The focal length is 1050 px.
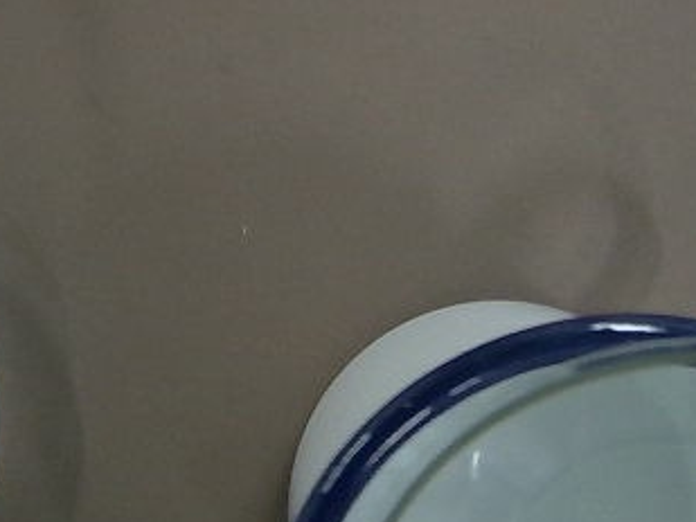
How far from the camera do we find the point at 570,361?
18.5 cm

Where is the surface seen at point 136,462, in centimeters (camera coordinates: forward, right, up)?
(25.5, -5.1, -4.8)

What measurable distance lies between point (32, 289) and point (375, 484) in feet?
0.359

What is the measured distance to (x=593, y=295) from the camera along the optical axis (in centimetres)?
26.2

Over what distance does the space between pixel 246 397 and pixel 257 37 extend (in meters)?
0.088

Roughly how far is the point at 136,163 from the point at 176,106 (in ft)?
0.056

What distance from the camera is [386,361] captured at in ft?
0.821

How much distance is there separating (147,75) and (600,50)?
11.2 cm

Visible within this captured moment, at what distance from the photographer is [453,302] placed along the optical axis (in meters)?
0.259

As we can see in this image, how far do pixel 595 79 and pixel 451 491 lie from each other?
0.395 feet

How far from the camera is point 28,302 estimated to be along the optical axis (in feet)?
0.827

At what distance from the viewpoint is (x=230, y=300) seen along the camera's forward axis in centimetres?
25.5

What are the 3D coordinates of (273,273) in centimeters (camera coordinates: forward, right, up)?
(25.6, -1.8, -0.3)

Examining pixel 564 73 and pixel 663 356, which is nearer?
pixel 663 356

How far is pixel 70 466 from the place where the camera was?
0.254m

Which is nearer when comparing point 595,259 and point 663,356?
point 663,356

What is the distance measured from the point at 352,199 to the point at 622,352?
0.091m

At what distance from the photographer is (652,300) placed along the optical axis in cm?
26.3

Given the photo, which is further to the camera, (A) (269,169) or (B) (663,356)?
(A) (269,169)

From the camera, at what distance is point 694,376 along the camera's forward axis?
183mm

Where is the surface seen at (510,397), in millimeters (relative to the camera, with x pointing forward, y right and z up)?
(183, 27, -23)
